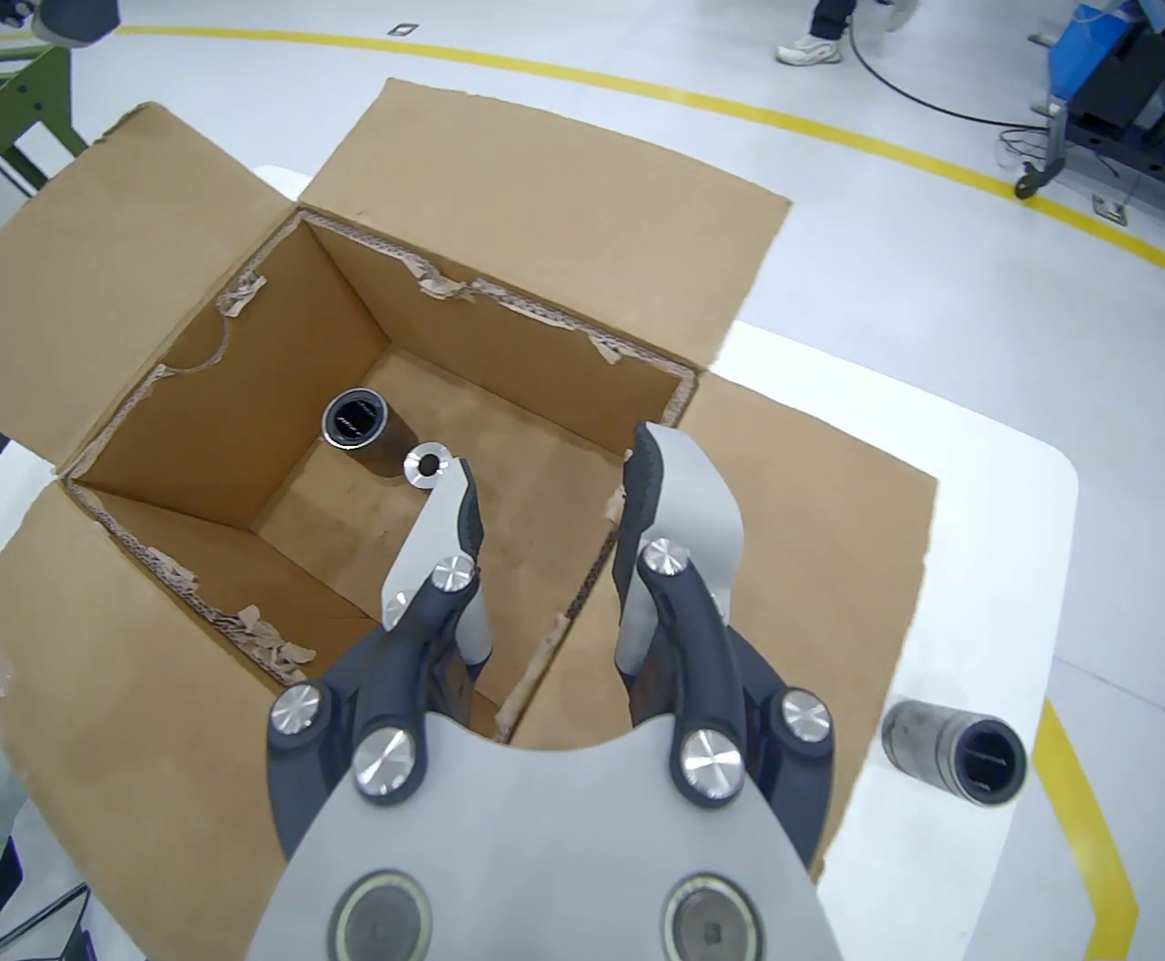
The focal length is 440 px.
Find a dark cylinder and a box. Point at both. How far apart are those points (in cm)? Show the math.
Dark cylinder: pixel (353, 425), depth ≈ 34.8 cm
Box: pixel (565, 189), depth ≈ 25.7 cm
Offset in the image plane ≈ 21.9 cm
Depth offset = 34.8 − 25.7 = 9.1 cm
Total distance = √(offset in the image plane² + depth offset²) = √(21.9² + 9.1²) = 23.7 cm
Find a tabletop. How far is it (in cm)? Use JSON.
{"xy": [984, 545], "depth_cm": 33.2}
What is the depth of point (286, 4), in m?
1.778
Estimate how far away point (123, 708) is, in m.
0.182
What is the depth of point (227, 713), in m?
0.180
